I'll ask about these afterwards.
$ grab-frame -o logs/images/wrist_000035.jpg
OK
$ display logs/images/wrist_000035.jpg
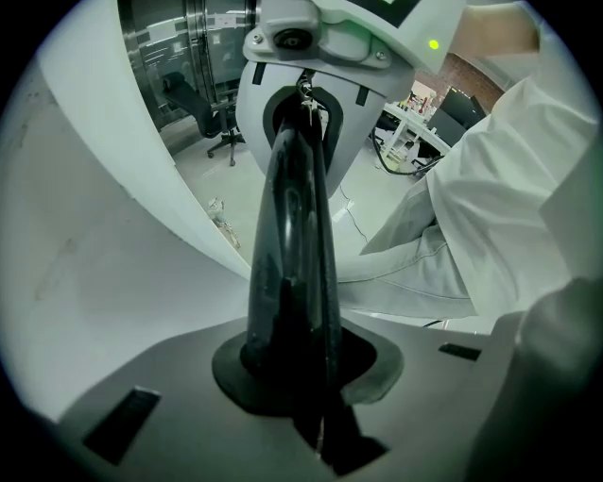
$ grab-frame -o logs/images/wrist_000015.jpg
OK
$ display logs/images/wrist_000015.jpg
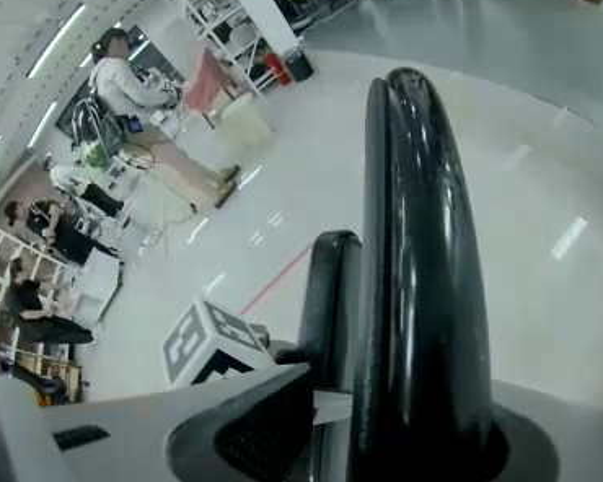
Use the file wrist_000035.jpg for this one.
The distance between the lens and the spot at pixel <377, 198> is 4.6 feet.
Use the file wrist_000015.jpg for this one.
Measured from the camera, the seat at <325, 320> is 1.0 feet away.
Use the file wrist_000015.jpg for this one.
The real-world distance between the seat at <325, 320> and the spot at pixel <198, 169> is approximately 6.8 feet.
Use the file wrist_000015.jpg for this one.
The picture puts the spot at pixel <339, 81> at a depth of 6.7 feet.
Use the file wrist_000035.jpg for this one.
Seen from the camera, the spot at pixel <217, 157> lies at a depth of 4.5 feet.
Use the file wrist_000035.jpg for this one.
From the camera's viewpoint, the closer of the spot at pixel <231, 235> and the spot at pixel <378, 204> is the spot at pixel <231, 235>.
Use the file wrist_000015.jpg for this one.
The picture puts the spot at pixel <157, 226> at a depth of 9.0 feet.
